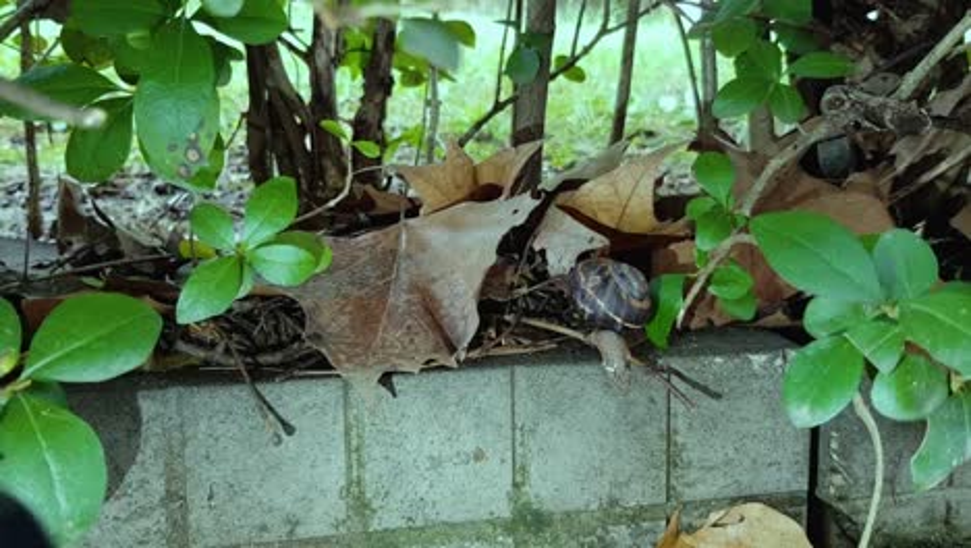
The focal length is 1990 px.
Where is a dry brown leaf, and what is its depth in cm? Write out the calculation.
Position in the image: (407, 289)
Opposite edges: (320, 349), (536, 200)
Size in the image = √((536 - 320)² + (349 - 200)²) = 262 px
True size ≈ 10.7 cm
Distance = focal length · true size / size in the image = 1990 · 10.7 / 262 = 81.3 cm
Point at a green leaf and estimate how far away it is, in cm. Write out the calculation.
Position in the image: (177, 102)
Opposite edges: (175, 179), (179, 23)
Size in the image = √((179 - 175)² + (179 - 23)²) = 156 px
True size ≈ 5.8 cm
Distance = focal length · true size / size in the image = 1990 · 5.8 / 156 = 74.0 cm
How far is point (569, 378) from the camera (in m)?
0.83
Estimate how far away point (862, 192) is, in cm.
89.1
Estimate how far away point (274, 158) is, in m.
0.98
